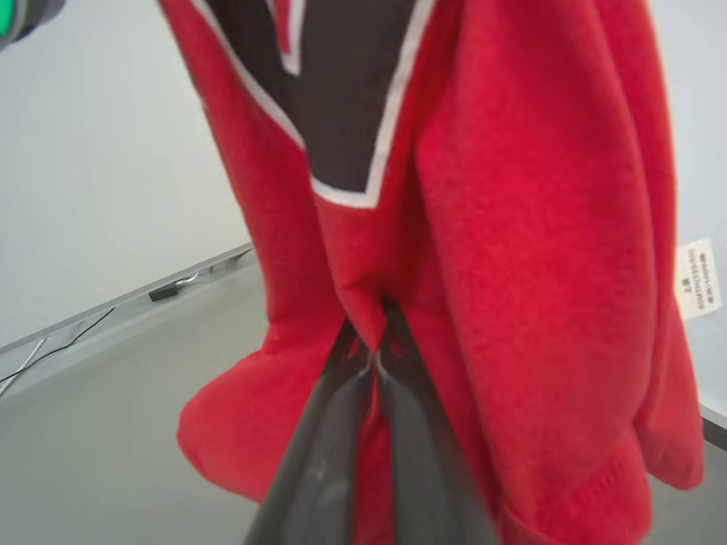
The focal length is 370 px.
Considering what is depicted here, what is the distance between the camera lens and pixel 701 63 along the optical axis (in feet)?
1.227

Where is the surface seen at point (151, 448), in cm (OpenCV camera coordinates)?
(-30.4, 25.1, 51.5)

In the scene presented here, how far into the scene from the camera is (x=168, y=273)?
0.717 meters

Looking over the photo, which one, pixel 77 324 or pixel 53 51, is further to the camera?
pixel 77 324

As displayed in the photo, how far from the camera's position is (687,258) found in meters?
0.447

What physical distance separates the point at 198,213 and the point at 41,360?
14.76 inches

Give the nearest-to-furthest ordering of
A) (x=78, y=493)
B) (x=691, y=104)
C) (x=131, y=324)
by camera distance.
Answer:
(x=691, y=104) < (x=78, y=493) < (x=131, y=324)

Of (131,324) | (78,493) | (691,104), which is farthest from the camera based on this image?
(131,324)

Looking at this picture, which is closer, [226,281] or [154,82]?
[154,82]

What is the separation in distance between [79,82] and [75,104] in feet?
0.103

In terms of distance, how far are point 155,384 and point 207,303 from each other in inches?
8.68

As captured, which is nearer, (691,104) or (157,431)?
(691,104)

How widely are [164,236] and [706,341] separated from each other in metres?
0.880

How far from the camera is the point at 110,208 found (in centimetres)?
62.2

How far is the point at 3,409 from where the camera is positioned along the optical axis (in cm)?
59.3

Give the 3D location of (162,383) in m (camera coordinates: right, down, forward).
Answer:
(-0.342, 0.189, 0.626)

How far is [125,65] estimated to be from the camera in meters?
0.569

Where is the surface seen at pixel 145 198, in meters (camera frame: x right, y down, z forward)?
(-0.367, -0.124, 0.645)

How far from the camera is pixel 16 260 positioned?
0.572 m

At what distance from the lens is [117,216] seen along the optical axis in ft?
2.068

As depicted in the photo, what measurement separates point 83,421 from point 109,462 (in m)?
0.109

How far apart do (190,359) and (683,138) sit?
80.8cm

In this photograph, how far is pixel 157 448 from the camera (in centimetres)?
51.3
